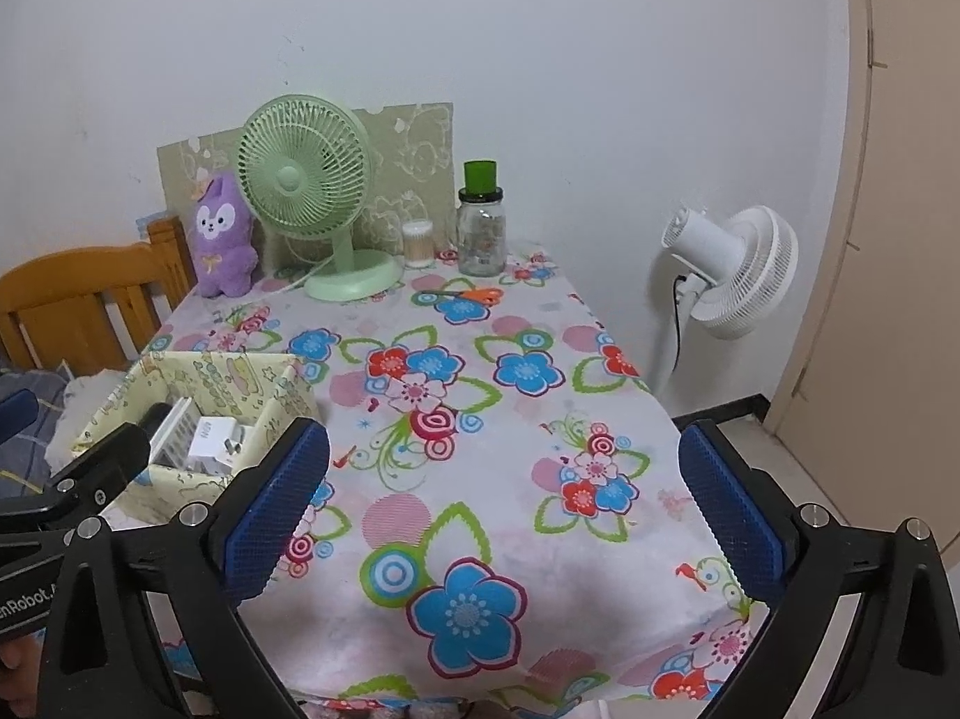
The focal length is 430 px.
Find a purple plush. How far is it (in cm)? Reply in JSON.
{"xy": [225, 259], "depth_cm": 62.9}
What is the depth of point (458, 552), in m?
0.286
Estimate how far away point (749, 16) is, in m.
0.686
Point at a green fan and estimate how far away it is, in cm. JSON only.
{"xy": [302, 161], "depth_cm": 49.9}
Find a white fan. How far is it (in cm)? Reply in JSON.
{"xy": [740, 262], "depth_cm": 73.5}
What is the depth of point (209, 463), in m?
0.313
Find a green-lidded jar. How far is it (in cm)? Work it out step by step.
Pixel: (480, 221)
Endpoints: (481, 160), (481, 276)
Size in pixels = 276 - 160 = 116 px
Real size ≈ 18.9 cm
Distance = focal length * real size / size in pixels = 430 * 18.9 / 116 = 70.1 cm
